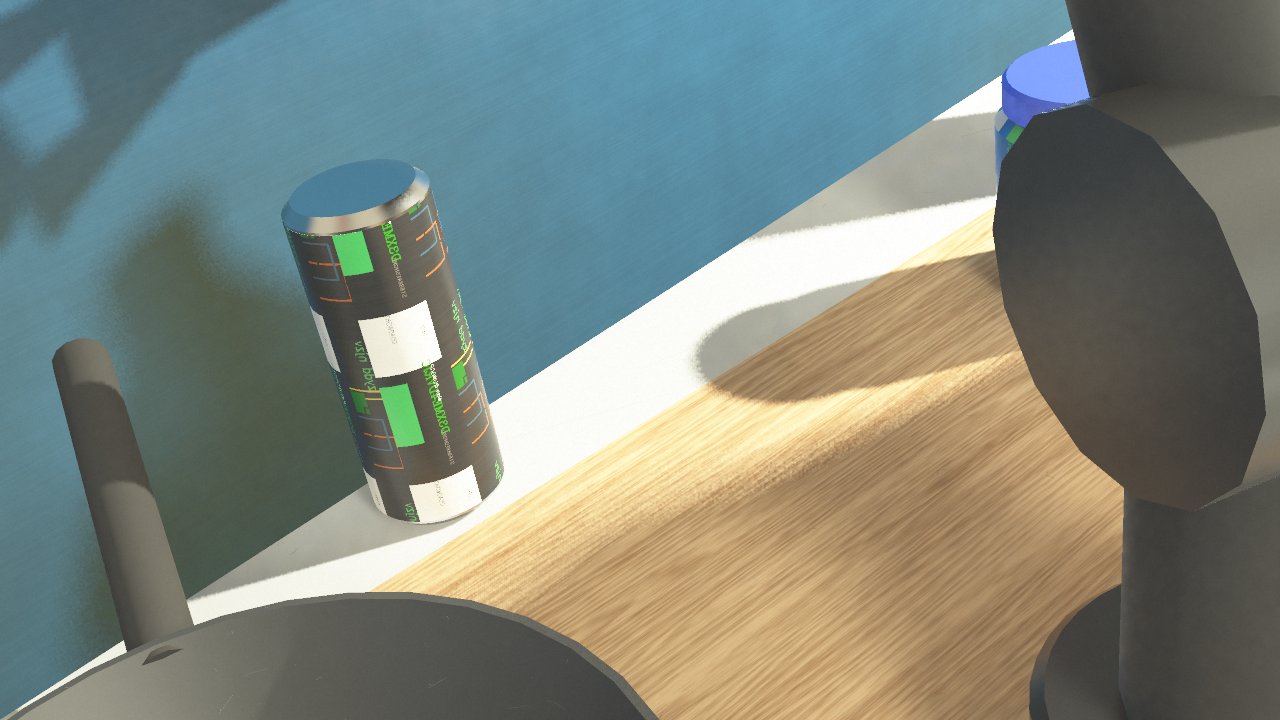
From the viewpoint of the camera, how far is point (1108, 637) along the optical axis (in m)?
0.39

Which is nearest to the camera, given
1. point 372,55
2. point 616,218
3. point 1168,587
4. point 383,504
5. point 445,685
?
point 1168,587

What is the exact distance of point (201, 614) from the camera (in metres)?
0.52

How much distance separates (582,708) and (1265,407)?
220 mm

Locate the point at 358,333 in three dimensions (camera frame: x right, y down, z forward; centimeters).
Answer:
(-9.9, -0.9, 49.4)

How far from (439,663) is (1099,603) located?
0.20 m

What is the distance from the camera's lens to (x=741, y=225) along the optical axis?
1098 mm

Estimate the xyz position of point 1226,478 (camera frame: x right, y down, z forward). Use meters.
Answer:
(0.111, 0.022, 0.267)

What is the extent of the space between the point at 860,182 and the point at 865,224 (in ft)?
0.15

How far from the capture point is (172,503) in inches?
31.93

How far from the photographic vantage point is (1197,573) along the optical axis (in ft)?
1.03

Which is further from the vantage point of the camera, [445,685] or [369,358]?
[369,358]

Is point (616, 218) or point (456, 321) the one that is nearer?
point (456, 321)

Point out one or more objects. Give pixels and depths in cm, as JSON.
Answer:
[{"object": "can", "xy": [396, 338], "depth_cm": 49.5}]

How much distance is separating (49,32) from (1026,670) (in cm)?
54.3

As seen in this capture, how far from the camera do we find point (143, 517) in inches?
19.07

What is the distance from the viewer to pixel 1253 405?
0.25 metres

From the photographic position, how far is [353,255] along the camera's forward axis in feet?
1.56
